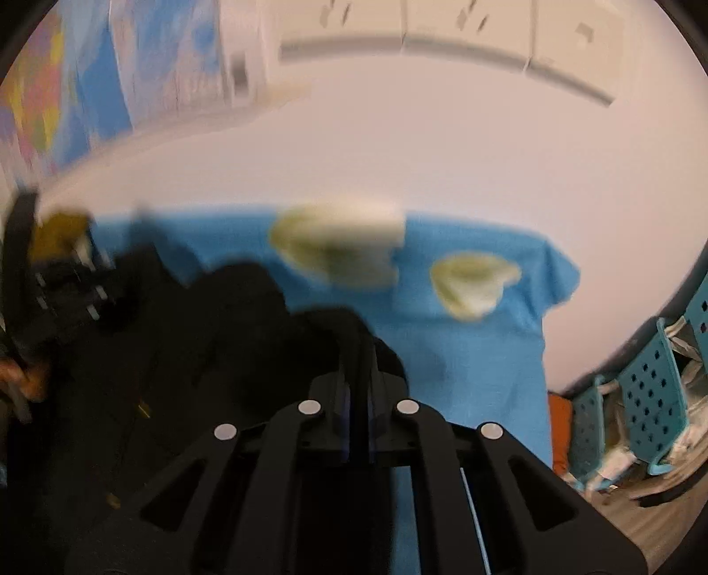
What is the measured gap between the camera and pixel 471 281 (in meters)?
0.243

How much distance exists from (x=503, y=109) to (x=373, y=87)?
3.81 inches

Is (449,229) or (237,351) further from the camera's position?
(449,229)

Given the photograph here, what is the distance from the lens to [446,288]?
0.251m

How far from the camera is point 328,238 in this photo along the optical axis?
0.245 meters

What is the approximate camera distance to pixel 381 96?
0.160m

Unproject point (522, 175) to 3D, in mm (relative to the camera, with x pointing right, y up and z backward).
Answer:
(138, 92, -181)

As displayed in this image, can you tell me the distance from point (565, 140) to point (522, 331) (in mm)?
165

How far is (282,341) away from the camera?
137 mm

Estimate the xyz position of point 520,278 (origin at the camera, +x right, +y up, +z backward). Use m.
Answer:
(0.161, 0.008, -0.233)

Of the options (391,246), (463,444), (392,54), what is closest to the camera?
(463,444)

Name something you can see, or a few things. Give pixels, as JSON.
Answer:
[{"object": "blue cloth", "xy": [465, 354]}]

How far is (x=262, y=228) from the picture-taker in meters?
0.251

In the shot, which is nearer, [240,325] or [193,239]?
[240,325]

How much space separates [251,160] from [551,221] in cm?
28.3

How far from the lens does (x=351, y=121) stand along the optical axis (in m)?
0.178

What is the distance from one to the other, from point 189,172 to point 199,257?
0.098 metres

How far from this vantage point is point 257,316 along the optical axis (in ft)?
0.472
